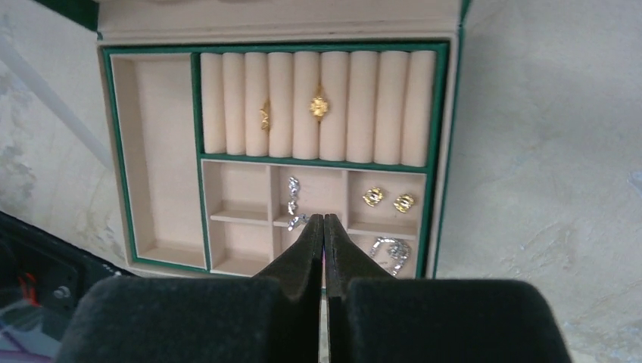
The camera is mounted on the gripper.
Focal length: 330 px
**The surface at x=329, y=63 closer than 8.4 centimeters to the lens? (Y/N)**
N.

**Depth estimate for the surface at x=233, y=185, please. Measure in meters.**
0.234 meters.

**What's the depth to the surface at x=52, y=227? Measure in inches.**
13.8 inches.

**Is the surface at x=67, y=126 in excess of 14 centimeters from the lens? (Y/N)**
Y.

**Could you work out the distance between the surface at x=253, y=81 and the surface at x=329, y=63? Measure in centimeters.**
4.8 centimeters.

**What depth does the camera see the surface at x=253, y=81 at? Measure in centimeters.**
19.8 centimeters.

